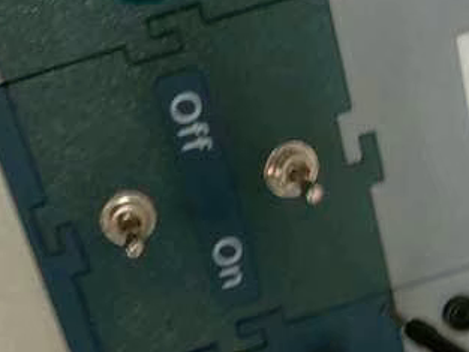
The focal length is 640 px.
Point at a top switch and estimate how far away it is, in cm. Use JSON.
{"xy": [292, 177], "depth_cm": 20.0}
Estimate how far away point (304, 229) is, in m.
0.20
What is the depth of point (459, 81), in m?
0.20
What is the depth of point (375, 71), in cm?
19.4
